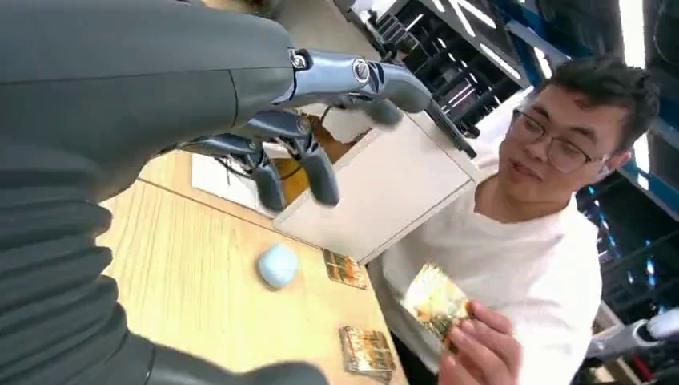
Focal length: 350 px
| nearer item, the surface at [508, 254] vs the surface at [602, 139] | The surface at [602, 139]. |
